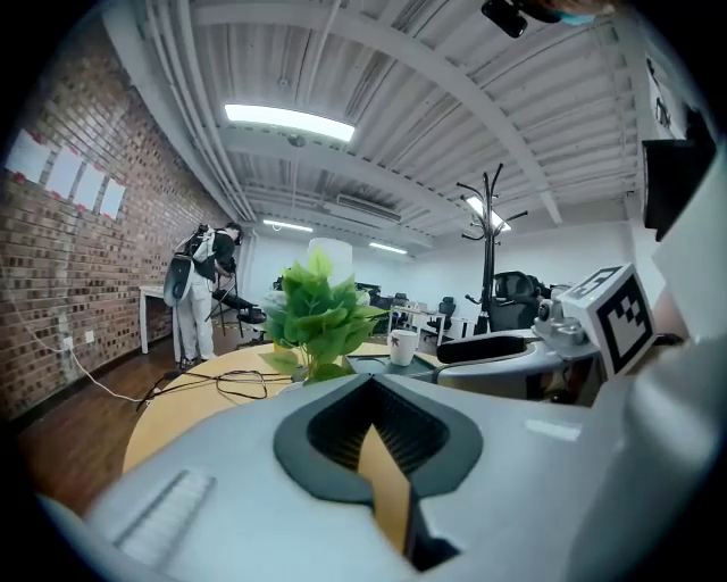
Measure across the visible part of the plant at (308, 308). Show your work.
Actual size ≈ 12.4 cm
Opposite edges: (283, 282), (350, 352)
Apparent size = √((350 − 283)² + (352 − 282)²) = 97 px
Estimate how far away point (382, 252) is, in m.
5.022
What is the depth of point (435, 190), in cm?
267.3
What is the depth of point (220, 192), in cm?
234.9
